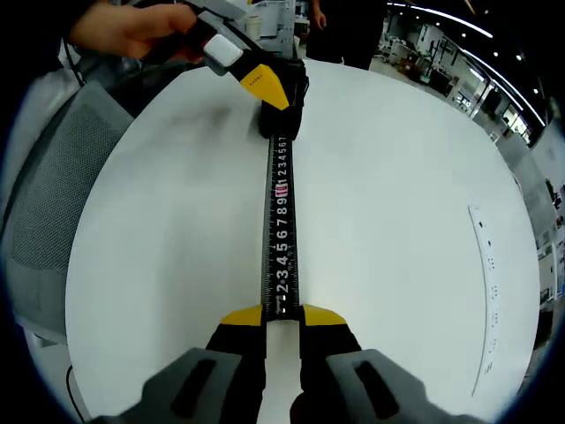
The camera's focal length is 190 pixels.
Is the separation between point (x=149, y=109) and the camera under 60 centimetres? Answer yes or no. yes
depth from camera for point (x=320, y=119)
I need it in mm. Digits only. 223
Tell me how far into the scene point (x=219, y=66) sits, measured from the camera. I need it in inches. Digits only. 4.7
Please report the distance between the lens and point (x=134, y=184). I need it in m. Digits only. 0.172
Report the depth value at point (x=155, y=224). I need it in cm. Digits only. 15.0
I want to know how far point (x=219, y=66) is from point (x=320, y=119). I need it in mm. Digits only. 148
